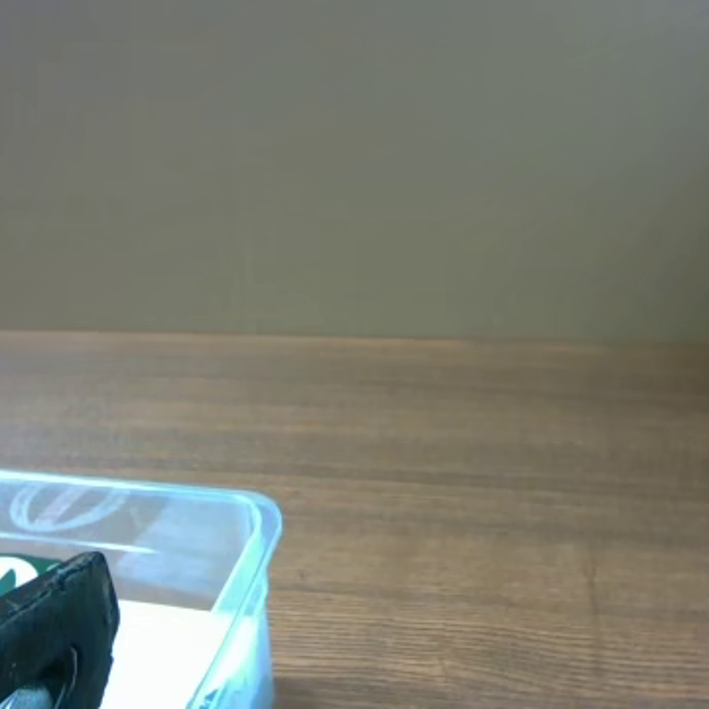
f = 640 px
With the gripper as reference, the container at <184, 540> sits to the left.
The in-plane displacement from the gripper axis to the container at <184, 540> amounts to 0.108 m to the left and 0.111 m down.
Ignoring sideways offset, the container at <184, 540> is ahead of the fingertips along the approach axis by 0.137 m.
